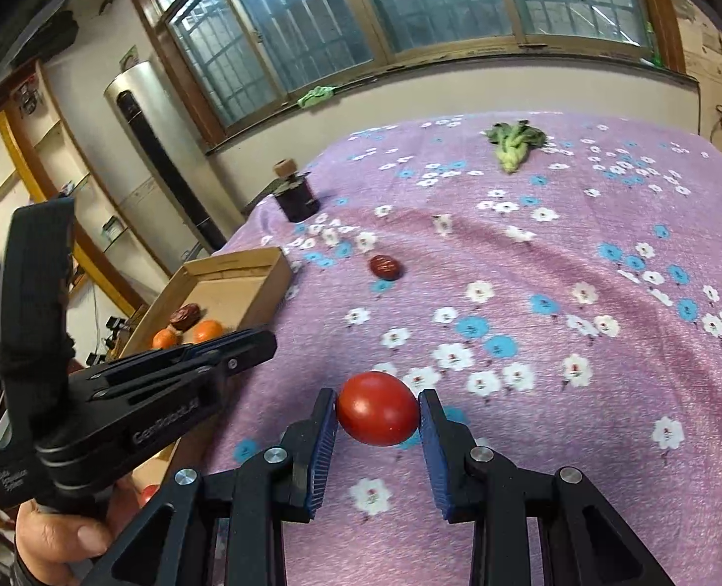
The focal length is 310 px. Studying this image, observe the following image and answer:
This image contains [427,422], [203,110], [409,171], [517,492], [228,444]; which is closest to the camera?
[517,492]

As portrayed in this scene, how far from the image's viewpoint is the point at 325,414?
9.7 cm

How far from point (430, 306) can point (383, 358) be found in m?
0.06

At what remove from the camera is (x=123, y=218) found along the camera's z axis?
58.21 inches

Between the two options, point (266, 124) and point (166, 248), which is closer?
point (266, 124)

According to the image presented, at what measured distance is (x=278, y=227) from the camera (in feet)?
1.45

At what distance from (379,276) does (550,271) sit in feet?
0.48

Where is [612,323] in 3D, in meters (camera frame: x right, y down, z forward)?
(0.171, 0.017, 0.155)

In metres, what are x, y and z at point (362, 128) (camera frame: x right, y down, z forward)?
(-0.001, -0.805, 1.334)

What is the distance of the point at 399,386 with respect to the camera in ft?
0.36

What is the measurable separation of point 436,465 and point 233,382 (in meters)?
0.22

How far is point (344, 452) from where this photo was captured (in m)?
0.17

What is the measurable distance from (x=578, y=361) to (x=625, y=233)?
0.16 m

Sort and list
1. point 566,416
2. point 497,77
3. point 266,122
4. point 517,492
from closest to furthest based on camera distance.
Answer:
point 517,492 → point 566,416 → point 497,77 → point 266,122

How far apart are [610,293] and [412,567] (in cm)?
21.0

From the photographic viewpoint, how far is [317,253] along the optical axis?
355 millimetres

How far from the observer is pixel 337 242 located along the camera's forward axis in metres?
0.34

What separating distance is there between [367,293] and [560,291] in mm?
163

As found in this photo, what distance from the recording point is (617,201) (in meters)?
0.23

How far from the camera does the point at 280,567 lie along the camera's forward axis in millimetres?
41

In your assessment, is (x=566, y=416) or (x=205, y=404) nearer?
(x=205, y=404)

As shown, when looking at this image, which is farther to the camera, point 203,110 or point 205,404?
point 203,110

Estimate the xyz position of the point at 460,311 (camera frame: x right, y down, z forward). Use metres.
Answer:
(0.074, 0.013, 0.219)
